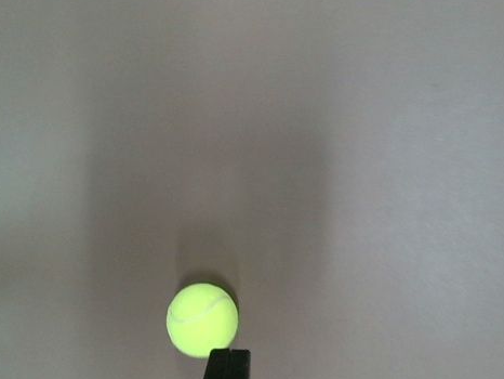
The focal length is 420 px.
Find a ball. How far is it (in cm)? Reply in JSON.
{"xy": [202, 312], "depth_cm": 33.3}
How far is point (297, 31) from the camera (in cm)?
34.5
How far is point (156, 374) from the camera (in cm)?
40.8
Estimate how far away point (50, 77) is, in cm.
40.1
